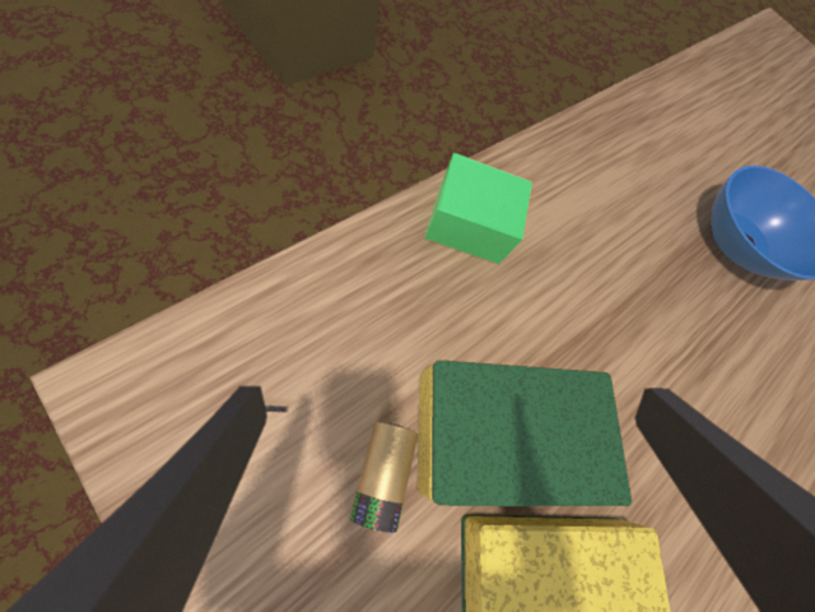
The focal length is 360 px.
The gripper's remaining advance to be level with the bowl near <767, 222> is 27 centimeters.
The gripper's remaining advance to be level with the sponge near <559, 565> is 3 centimeters.
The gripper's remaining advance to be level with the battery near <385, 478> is 5 centimeters.
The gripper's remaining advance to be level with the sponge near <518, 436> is 7 centimeters.
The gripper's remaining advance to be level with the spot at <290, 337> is 12 centimeters.
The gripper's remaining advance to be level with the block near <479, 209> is 17 centimeters.
